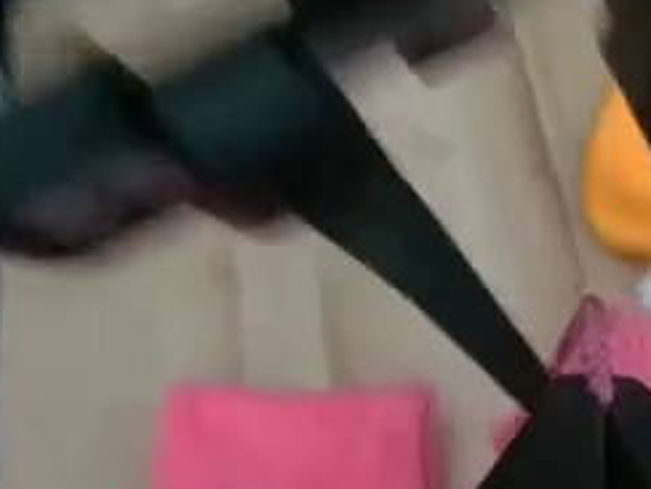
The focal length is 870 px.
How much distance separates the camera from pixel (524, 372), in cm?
15 centimetres

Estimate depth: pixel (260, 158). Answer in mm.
147 millimetres

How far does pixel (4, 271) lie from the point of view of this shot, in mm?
574 millimetres

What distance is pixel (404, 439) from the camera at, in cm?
42 centimetres

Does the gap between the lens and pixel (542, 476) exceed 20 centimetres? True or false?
false

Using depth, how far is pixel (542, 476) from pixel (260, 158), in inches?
3 inches

